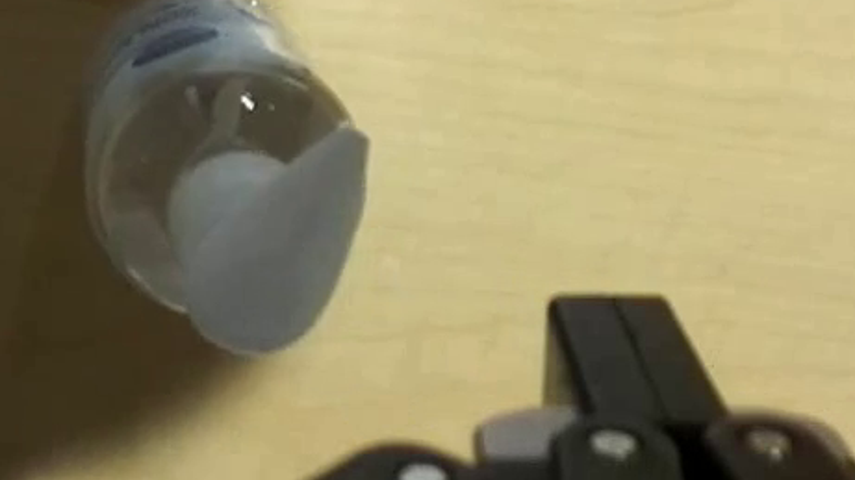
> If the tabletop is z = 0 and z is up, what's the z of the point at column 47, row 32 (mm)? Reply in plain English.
It's 0 mm up.
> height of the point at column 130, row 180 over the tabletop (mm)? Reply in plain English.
It's 105 mm up.
